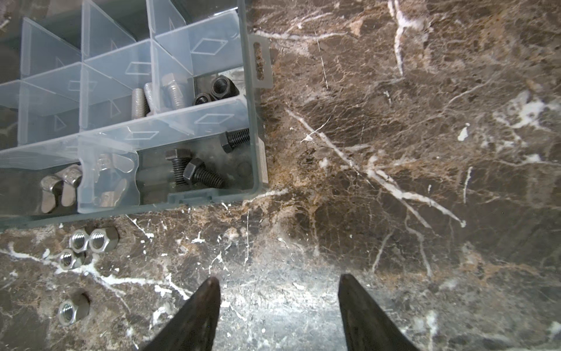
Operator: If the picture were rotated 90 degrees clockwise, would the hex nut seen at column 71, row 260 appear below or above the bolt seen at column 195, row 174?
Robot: above
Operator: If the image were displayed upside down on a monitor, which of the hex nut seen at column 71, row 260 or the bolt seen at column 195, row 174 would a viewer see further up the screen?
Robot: the hex nut
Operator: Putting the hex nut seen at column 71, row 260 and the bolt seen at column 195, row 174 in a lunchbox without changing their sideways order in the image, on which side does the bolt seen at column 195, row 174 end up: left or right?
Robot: right
